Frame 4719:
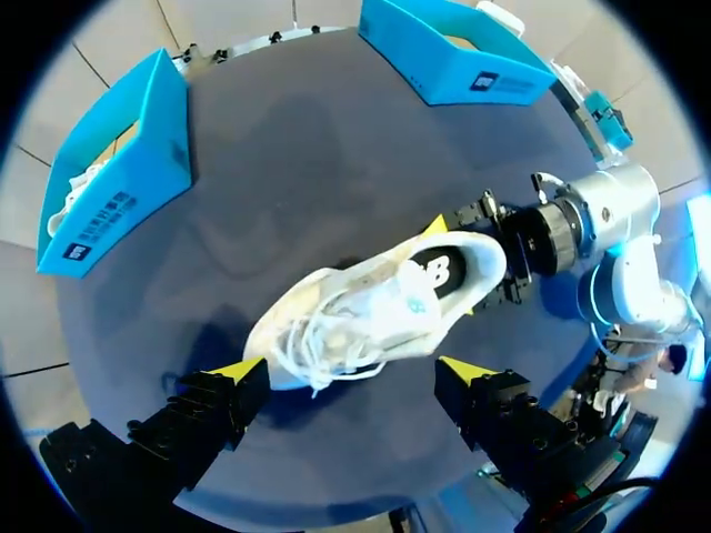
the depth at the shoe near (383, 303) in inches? 7.0 in
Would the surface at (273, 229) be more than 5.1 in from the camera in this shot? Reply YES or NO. YES
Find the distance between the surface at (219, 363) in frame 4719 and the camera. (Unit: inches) 10.2 in
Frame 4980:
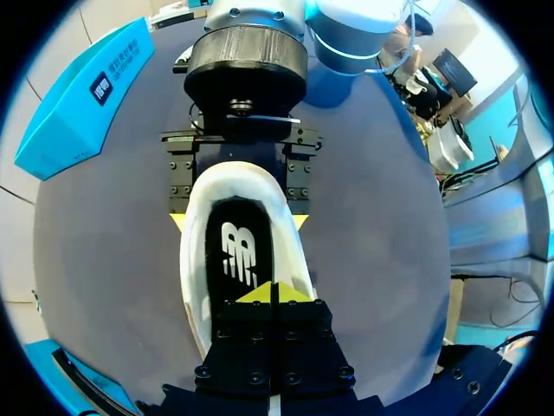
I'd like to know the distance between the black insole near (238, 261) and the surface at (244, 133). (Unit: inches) 4.2 in
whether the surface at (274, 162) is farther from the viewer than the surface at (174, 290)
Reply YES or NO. YES
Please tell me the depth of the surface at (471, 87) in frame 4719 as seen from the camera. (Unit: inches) 11.0 in
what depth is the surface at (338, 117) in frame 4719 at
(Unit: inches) 12.0 in
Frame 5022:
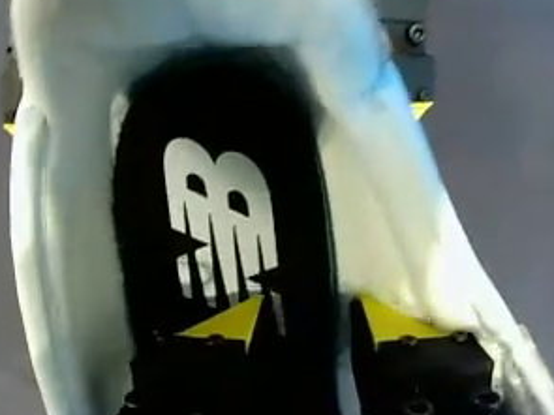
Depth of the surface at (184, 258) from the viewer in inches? 4.3 in
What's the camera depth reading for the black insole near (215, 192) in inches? 4.2 in
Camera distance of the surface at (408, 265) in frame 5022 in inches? 3.6 in
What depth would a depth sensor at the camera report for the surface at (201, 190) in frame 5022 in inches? 4.2 in
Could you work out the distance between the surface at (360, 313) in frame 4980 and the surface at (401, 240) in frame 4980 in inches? 4.8 in
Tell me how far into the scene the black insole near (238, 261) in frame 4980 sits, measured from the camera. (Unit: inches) 6.0 in
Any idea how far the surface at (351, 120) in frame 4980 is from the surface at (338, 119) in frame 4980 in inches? 1.0 in
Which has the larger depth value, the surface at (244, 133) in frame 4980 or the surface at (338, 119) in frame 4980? the surface at (338, 119) in frame 4980
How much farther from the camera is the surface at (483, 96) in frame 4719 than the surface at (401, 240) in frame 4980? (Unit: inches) 3.4 in
